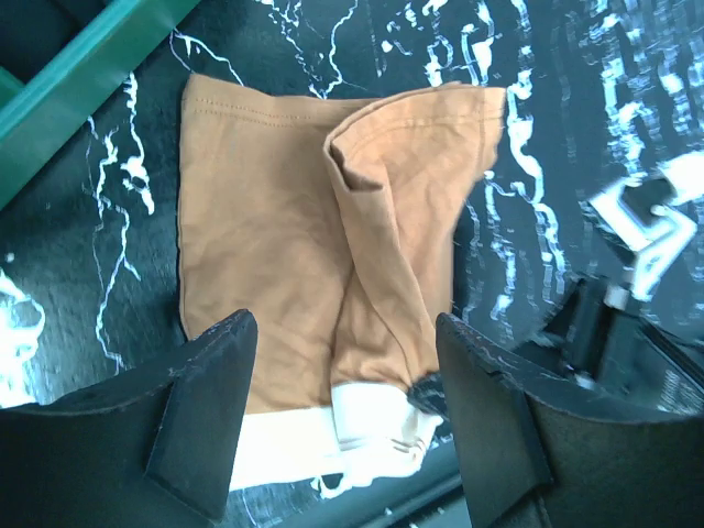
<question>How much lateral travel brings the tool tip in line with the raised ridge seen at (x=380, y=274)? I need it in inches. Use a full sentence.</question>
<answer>I need to move sideways to line up with the raised ridge seen at (x=380, y=274), and the move is 0.6in to the right.</answer>
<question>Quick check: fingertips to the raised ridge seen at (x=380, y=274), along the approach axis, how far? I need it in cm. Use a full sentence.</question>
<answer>The forward offset of the raised ridge seen at (x=380, y=274) from the gripper's fingertips along the gripper's pointing direction is 6.8cm.</answer>
